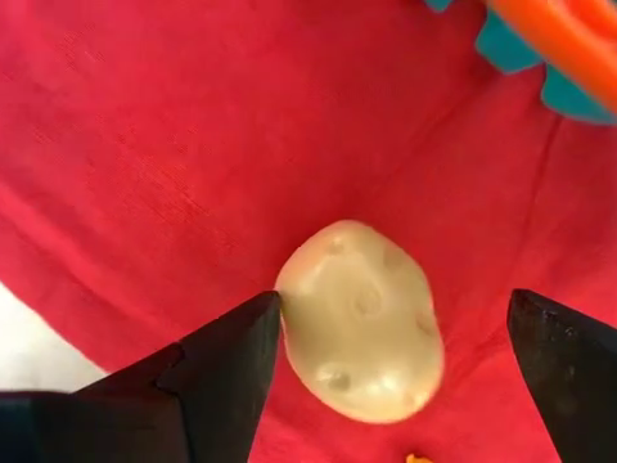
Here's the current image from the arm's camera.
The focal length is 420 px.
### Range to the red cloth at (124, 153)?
Close to 11.7 centimetres.

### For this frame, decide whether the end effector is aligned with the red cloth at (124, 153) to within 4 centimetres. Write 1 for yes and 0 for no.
0

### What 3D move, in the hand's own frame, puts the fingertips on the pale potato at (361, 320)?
About 0.6 centimetres left, 0.0 centimetres down and 0.5 centimetres back.

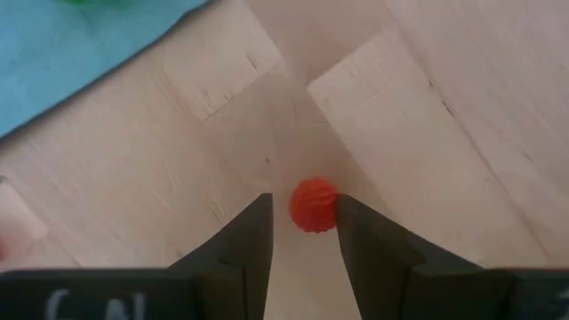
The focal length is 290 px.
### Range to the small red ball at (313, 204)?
Close to 11.3 centimetres.

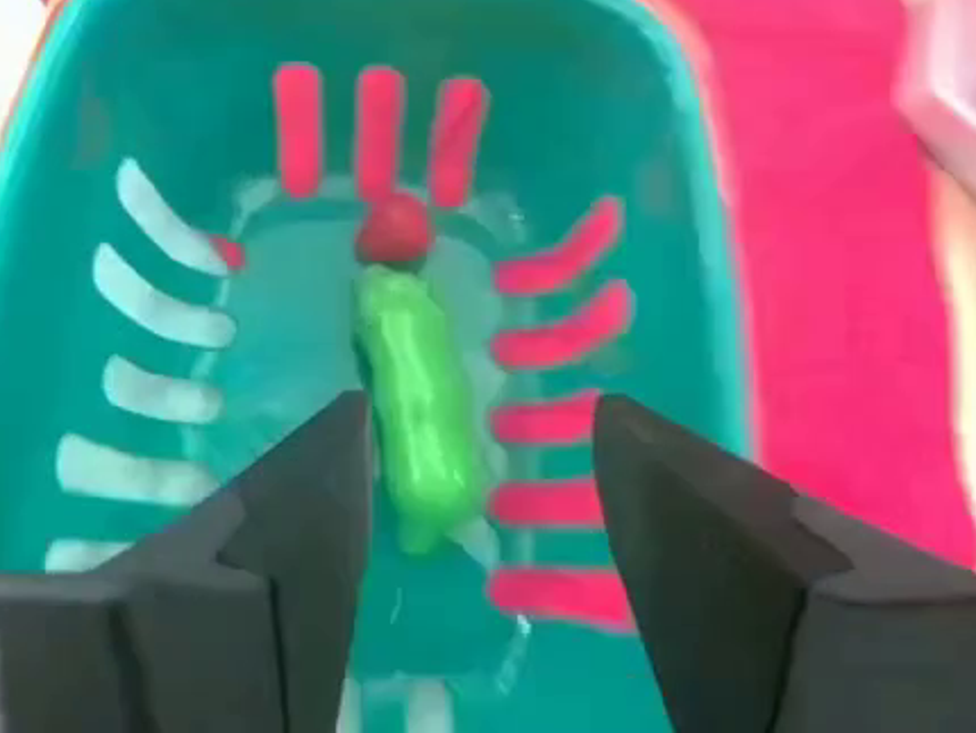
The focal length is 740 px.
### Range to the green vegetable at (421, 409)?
Close to 22.1 centimetres.

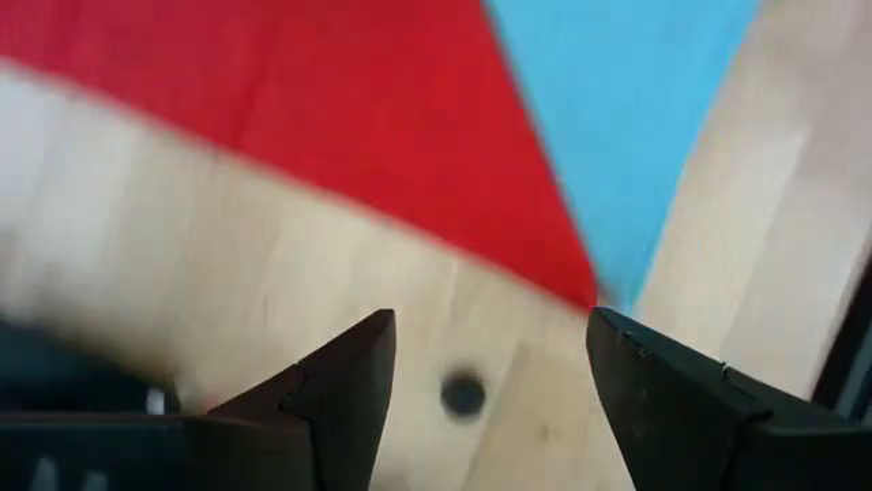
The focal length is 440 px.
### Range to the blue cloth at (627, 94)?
Close to 22.0 centimetres.

